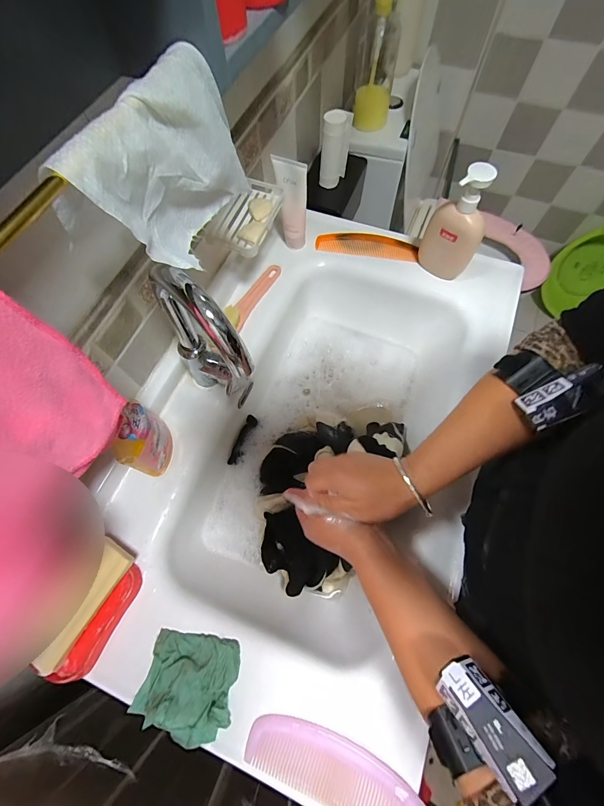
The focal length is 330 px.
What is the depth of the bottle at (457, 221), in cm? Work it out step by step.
Opposite edges: (489, 163), (433, 275)
Actual size ≈ 19.7 cm
Size in pixels = √((489 − 433)² + (275 − 163)²) = 125 px
Distance = focal length × actual size / size in pixels = 330 × 19.7 / 125 = 52.0 cm
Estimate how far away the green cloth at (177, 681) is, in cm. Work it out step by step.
Opposite edges: (226, 638), (182, 748)
Actual size ≈ 13.1 cm
Size in pixels = √((226 − 182)² + (748 − 638)²) = 118 px
Distance = focal length × actual size / size in pixels = 330 × 13.1 / 118 = 36.6 cm
